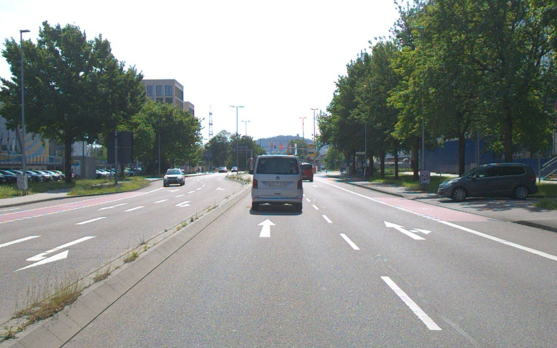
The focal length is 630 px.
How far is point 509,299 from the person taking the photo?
7601 millimetres

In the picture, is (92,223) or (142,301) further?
(92,223)

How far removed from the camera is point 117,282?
7722mm

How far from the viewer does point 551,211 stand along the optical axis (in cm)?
2145

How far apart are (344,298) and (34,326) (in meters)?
3.60

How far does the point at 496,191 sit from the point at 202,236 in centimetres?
1957

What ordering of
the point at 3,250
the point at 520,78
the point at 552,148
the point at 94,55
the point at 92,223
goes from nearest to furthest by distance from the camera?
1. the point at 3,250
2. the point at 92,223
3. the point at 552,148
4. the point at 520,78
5. the point at 94,55

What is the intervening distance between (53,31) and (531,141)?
139 ft

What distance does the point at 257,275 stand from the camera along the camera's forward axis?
920 centimetres

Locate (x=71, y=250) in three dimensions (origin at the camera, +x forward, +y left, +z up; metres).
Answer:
(12.02, 3.95, -1.39)

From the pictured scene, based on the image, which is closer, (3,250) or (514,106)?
(3,250)

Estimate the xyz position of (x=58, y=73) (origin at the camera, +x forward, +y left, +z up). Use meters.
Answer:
(54.16, 18.95, 8.26)

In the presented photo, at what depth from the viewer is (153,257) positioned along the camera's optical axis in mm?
9897

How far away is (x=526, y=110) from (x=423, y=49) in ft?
24.9

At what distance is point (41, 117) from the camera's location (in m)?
55.4

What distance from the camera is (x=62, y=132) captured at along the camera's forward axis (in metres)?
57.6

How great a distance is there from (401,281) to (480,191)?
22539mm

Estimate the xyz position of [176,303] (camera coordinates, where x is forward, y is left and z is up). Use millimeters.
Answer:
(7194, 1159, -1404)

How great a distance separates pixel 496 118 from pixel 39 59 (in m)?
39.7

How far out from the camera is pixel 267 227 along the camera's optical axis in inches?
655

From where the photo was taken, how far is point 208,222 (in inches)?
670

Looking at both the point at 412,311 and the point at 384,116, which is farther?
the point at 384,116

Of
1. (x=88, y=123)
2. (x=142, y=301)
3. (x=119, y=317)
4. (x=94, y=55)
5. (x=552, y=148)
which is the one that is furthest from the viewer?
(x=94, y=55)
